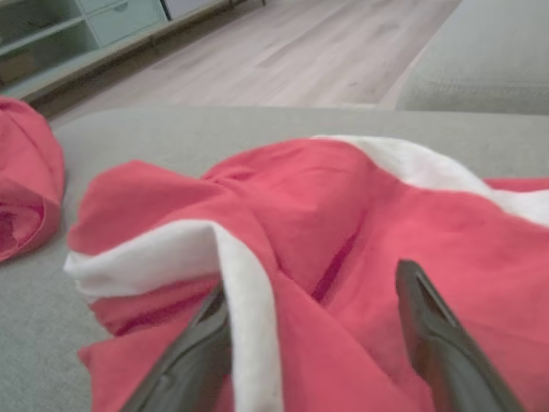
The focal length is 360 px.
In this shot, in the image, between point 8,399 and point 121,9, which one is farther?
point 121,9

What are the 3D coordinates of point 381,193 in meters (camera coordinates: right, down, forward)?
(0.052, -0.006, 0.175)

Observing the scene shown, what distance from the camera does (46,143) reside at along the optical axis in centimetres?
34.5

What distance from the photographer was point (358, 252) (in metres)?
0.160

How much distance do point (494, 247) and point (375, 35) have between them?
180.7 centimetres

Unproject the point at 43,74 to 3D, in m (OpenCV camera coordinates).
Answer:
(-1.075, -0.611, 1.881)

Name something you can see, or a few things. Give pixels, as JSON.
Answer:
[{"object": "white band", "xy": [247, 296]}]

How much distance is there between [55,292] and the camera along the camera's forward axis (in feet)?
0.730

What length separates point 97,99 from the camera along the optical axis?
195.2cm

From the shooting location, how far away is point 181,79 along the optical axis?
1.887 m

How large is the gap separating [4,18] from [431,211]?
2276 millimetres

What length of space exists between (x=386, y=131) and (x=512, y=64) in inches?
10.19

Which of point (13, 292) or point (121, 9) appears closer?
point (13, 292)

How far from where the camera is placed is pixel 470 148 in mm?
219

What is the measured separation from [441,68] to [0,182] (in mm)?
459

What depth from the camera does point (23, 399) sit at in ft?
0.553

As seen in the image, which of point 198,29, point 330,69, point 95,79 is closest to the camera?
point 330,69

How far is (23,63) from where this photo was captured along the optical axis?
6.244 ft
